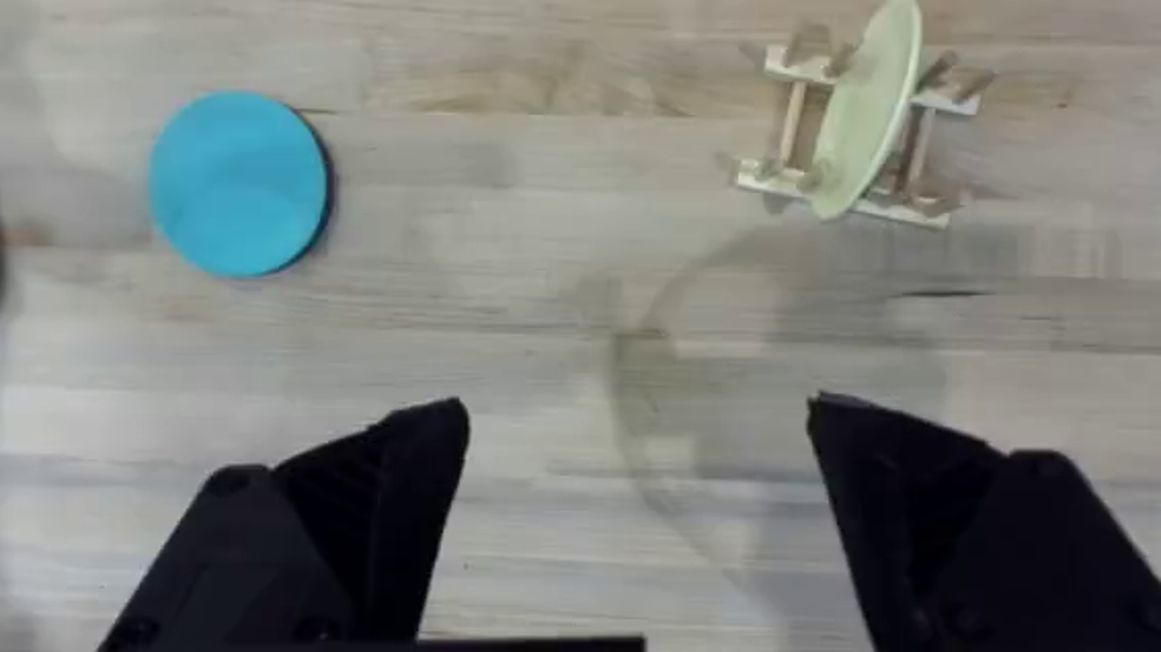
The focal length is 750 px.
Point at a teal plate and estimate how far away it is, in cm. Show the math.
Location: (238, 181)
Opposite edges: (241, 91), (241, 277)
Span in the image = 277 − 91 = 186 px
Actual span ≈ 11.6 cm
Distance from the camera = focal length × actual span ÷ span in the image = 750 × 11.6 ÷ 186 = 46.8 cm
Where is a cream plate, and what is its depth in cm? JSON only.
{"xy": [870, 101], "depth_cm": 37.2}
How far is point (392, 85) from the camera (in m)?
0.47
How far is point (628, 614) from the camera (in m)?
0.48
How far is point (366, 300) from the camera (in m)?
0.48
